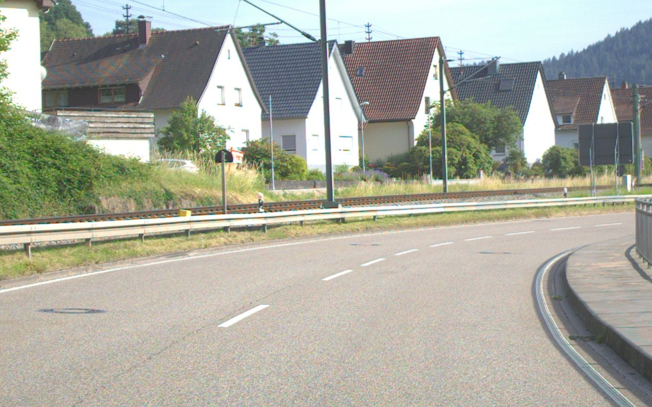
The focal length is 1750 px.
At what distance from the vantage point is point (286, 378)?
14.3 meters

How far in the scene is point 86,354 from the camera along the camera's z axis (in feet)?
52.8

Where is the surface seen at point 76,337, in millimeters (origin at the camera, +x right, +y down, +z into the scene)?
(-2545, 1349, 17766)

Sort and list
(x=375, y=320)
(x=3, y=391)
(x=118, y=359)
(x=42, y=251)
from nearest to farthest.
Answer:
(x=3, y=391)
(x=118, y=359)
(x=375, y=320)
(x=42, y=251)

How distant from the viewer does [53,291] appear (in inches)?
974

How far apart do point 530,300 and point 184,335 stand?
27.0 feet

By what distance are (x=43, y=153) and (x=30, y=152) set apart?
51.3 inches

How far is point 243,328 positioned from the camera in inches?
757

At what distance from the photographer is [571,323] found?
21.0 meters

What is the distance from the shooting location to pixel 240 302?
77.0 feet

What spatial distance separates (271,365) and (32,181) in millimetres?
36395

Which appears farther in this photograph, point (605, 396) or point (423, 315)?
point (423, 315)

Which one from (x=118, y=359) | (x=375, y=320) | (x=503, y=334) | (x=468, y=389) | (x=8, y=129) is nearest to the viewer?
(x=468, y=389)

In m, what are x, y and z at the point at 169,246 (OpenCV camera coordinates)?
(-3.33, 0.91, 37.13)

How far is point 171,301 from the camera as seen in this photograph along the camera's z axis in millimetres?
23318

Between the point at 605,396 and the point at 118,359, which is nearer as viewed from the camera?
the point at 605,396

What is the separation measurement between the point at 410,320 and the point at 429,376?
6.20m

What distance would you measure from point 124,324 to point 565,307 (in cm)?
731

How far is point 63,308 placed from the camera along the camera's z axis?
854 inches

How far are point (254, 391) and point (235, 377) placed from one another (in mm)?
1011

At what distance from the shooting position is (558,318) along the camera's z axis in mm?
21965

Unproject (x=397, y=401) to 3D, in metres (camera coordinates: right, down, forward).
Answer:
(0.53, 1.47, 13.01)
